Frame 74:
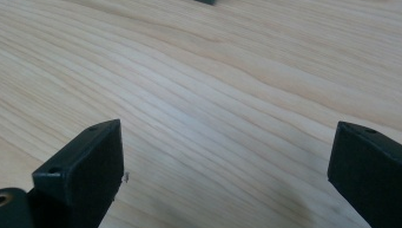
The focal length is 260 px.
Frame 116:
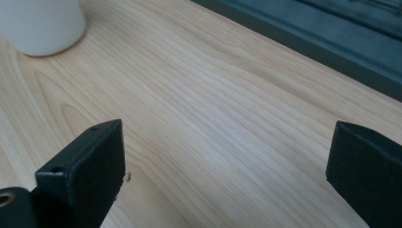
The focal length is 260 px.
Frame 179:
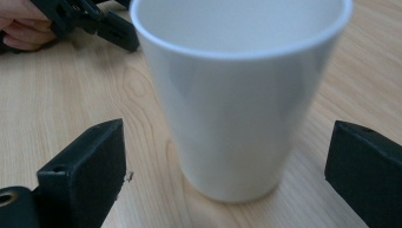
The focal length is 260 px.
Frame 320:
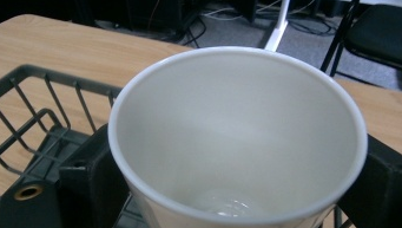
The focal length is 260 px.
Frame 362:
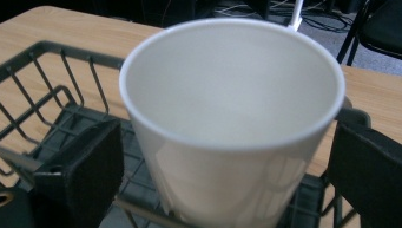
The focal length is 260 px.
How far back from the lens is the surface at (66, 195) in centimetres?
6.0 cm
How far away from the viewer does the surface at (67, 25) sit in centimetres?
44.8 cm
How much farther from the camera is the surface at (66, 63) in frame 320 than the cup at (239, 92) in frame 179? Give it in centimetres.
29.6 cm
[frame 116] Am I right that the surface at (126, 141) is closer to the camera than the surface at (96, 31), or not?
Yes
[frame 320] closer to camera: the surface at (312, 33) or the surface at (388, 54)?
The surface at (388, 54)
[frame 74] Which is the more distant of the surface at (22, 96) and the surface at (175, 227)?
The surface at (22, 96)
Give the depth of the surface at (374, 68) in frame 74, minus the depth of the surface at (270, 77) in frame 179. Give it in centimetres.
8.0 cm
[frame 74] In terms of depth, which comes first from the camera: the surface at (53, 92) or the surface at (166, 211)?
The surface at (166, 211)
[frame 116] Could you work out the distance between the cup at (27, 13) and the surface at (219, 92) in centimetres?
15.2 cm
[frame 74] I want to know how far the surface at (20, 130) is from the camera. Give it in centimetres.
14.0 cm
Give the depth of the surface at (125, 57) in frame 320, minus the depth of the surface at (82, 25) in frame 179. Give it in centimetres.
17.6 cm
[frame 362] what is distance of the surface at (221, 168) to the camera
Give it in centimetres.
7.6 cm
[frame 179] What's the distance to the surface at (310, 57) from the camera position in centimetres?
7.1 cm
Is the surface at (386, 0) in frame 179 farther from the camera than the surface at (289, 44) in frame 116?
Yes
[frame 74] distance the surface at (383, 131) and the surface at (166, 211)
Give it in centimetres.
11.5 cm
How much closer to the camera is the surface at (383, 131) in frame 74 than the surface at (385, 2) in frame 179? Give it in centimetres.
15.2 cm
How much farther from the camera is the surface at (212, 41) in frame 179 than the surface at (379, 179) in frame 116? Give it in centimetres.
6.2 cm
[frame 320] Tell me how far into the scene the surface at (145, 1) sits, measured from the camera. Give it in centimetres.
134.3 cm
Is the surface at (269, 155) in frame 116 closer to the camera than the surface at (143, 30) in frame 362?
Yes
